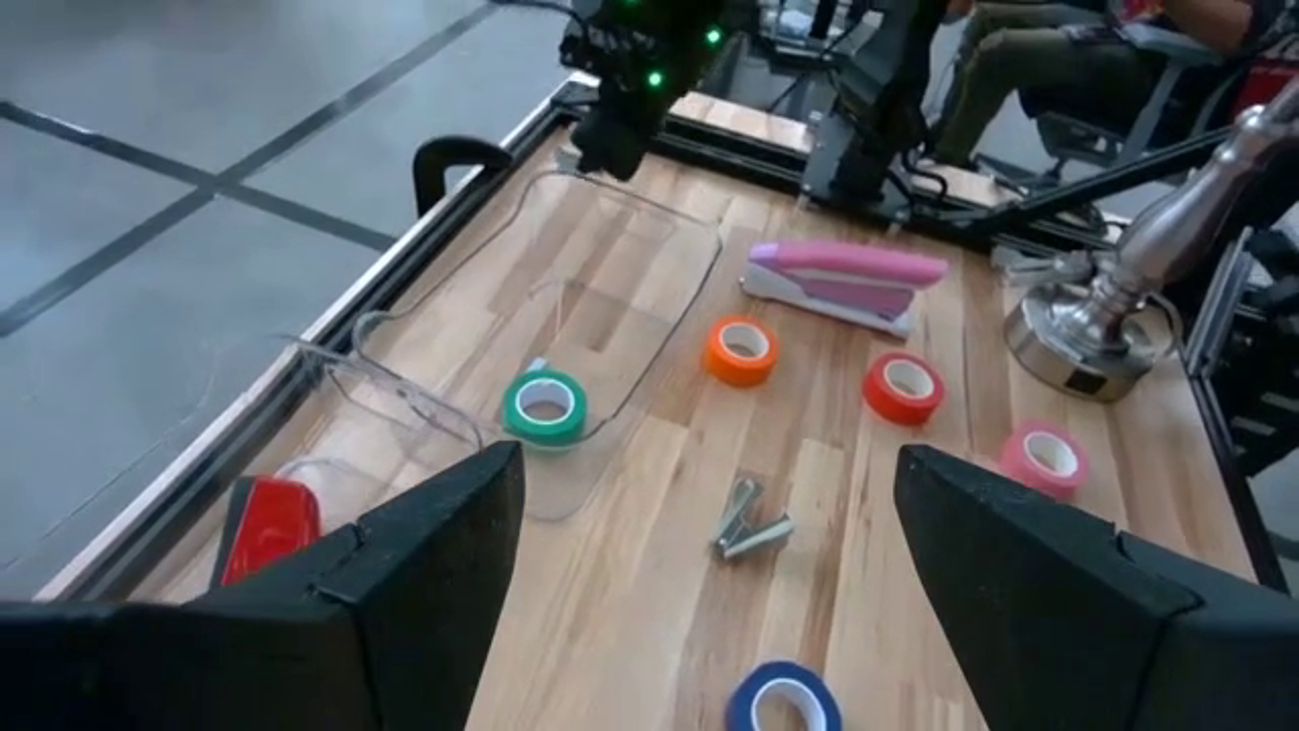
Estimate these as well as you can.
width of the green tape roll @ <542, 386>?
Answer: 0.059 m.
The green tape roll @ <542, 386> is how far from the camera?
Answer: 0.493 m.
